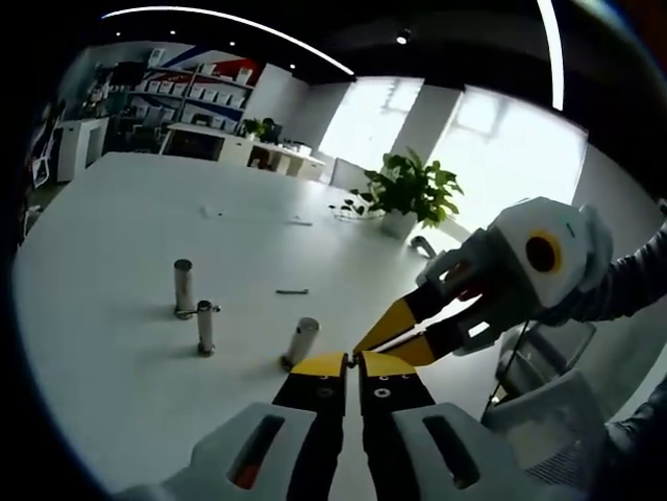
1. Between the point at (458, 110) and the point at (181, 135), which is further from where the shot was taken?
point at (181, 135)
2. Judge whether the point at (398, 303) lies more than 10 cm away from the camera. (Y/N)
Y
3. Tell me: the point at (223, 284) or the point at (513, 147), which is nearer the camera?
point at (223, 284)
4. 100 cm: is the point at (264, 210) farther than that from the camera? (Y/N)
N
